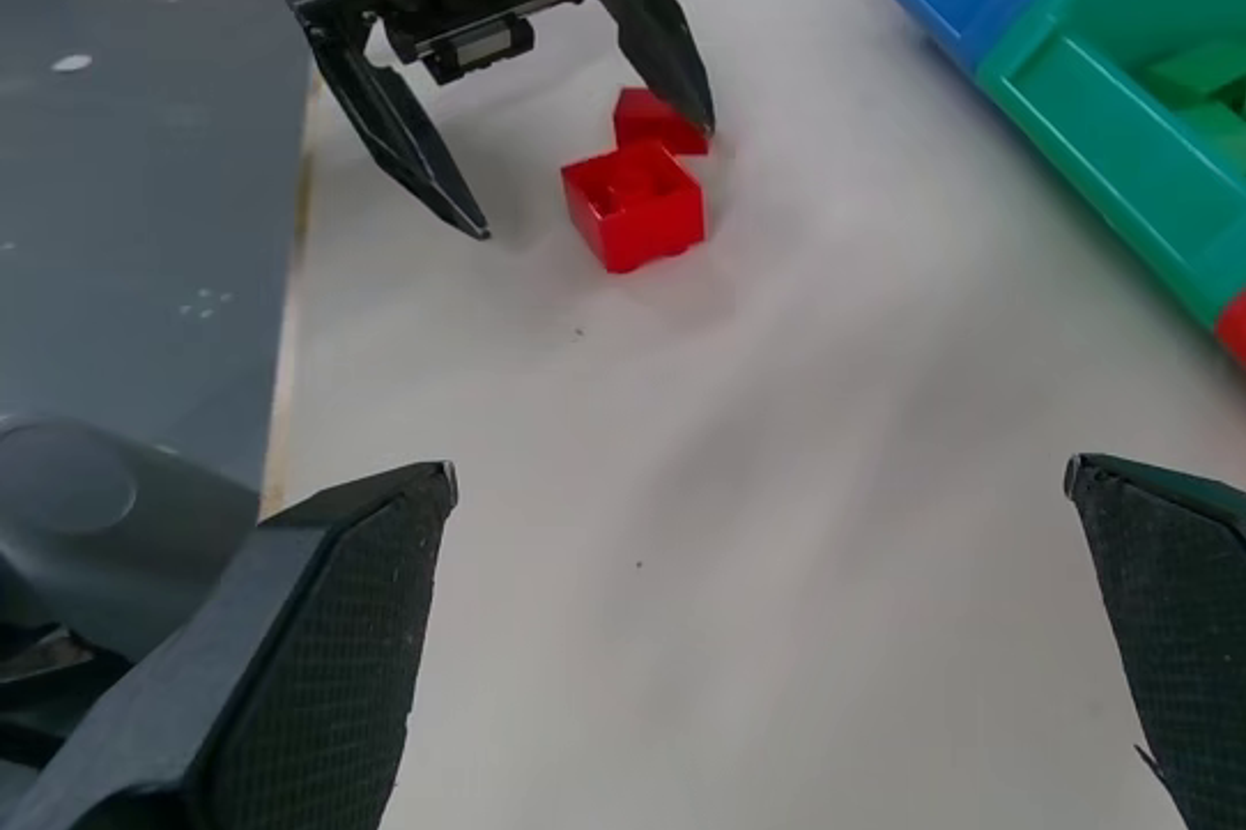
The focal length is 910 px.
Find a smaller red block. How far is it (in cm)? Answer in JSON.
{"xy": [640, 118], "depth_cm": 29.1}
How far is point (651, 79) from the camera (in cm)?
29.5
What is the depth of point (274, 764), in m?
0.061
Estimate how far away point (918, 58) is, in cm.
35.9
